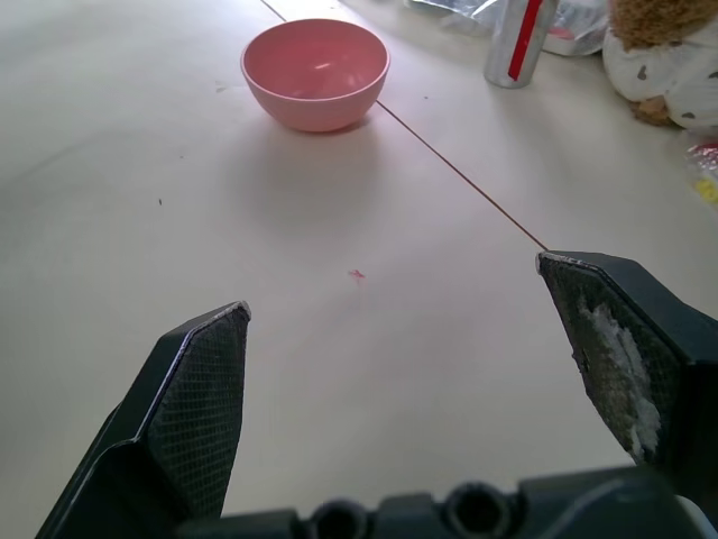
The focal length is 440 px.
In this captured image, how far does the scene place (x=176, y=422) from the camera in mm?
67

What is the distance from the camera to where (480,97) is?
1.442 feet

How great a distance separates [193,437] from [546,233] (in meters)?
0.34

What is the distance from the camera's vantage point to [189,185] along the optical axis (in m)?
0.36

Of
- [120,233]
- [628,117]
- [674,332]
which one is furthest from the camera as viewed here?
[628,117]

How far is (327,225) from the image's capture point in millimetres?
337

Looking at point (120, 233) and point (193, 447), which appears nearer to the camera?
point (193, 447)

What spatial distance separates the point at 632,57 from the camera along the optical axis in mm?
390

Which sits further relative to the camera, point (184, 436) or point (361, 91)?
point (361, 91)

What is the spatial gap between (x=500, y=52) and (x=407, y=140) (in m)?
0.14

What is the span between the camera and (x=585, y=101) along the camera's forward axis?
1.452 ft

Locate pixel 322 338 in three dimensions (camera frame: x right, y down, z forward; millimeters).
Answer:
(-19, 44, 279)

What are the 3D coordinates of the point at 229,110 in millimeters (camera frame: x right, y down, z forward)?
(-118, -151, 420)

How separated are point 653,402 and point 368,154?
34.3 centimetres

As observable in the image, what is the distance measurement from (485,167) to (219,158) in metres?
0.23

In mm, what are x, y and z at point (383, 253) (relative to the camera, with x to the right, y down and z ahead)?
(22, -12, 321)

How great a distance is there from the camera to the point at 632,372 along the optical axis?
6.8cm

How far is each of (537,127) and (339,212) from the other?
0.22 meters

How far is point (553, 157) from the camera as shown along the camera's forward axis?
39.8 cm

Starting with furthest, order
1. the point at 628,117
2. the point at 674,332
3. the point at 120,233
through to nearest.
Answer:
1. the point at 628,117
2. the point at 120,233
3. the point at 674,332

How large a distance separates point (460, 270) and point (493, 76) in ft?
0.81

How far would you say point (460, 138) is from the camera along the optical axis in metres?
0.40

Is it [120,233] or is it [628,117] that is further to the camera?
[628,117]
